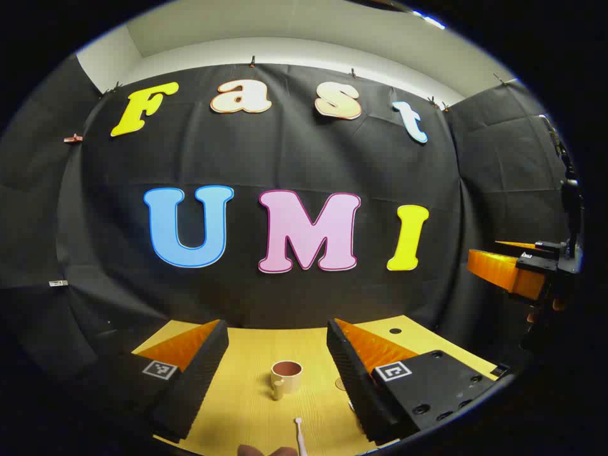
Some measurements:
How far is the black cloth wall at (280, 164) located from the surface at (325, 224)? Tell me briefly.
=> I'd say 27.1 cm.
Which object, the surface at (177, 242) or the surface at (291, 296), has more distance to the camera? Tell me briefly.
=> I'd go with the surface at (291, 296).
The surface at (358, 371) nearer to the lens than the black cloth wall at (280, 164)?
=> yep
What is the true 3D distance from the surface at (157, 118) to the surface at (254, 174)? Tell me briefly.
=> roughly 50.4 cm
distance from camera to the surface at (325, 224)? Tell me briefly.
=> The surface at (325, 224) sits about 68.2 cm away.
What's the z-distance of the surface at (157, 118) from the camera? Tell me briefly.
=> Approximately 52.2 cm.
